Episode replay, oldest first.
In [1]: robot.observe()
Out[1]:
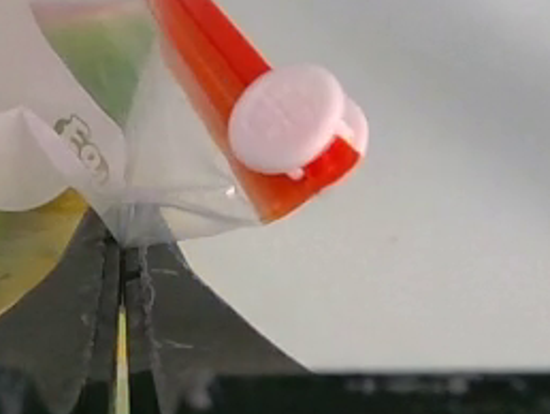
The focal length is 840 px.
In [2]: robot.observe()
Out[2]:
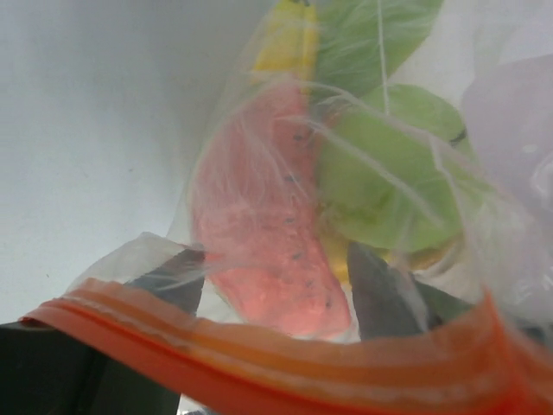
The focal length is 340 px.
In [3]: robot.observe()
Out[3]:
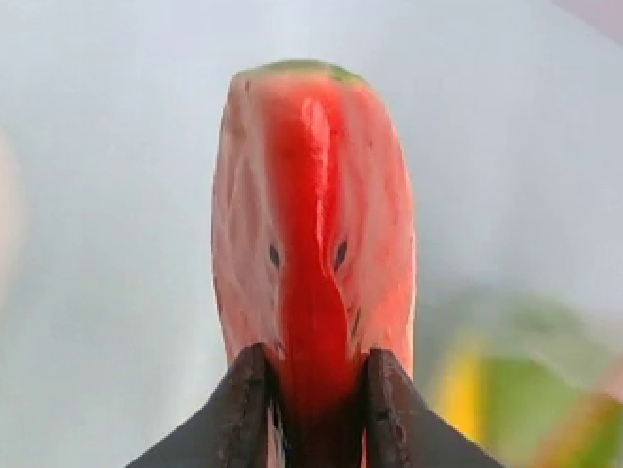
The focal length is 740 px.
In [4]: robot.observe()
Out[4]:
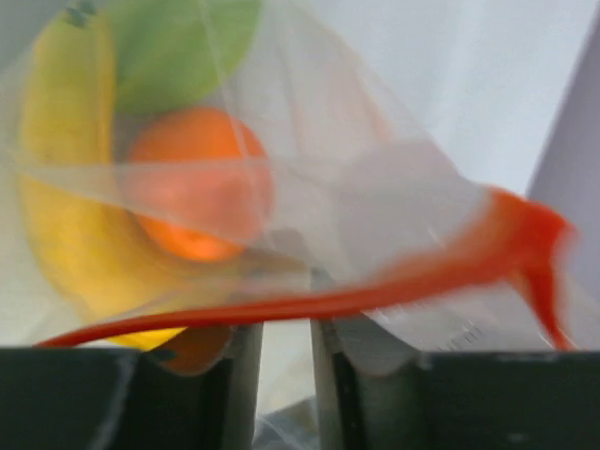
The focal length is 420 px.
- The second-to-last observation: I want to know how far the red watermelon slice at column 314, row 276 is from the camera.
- Maybe 122 millimeters.
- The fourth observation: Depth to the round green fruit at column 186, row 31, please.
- 229 millimeters or so.
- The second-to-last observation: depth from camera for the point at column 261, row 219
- Its depth is about 126 millimeters.
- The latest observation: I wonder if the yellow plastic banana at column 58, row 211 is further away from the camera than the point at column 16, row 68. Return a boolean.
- True
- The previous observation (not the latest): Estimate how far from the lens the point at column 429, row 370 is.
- I'd say 446 millimeters.
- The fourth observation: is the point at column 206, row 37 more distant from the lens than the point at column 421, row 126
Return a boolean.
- False
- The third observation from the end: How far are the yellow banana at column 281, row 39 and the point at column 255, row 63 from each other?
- It comes to 22 millimeters.
